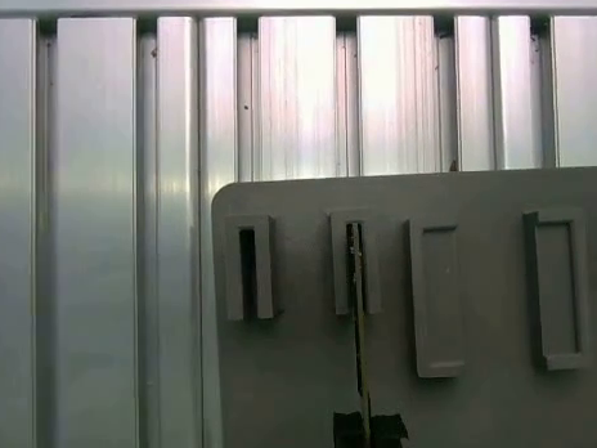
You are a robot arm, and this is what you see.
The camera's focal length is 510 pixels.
Give the 3D distance separating the point at [157, 5] and the fixture plate at pixel [492, 439]. Tell me briefly. -> Best guess: 0.215 m.
depth from camera for the point at [248, 162]
Tell me briefly. -> I'd say 0.206 m.
I want to know how far the point at [488, 401] is from the camera. Tell me briefly. -> The camera is 0.187 m from the point at [488, 401].
